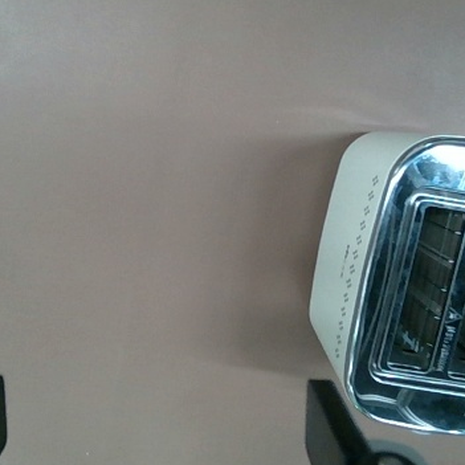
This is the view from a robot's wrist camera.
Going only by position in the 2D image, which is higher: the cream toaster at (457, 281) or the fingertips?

The cream toaster at (457, 281)

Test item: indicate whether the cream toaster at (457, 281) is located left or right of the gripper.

Right

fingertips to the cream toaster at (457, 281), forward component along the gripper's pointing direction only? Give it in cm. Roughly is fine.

Roughly 24 centimetres

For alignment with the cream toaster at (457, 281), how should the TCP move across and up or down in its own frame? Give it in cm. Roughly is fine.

23 centimetres to the right / 3 centimetres down

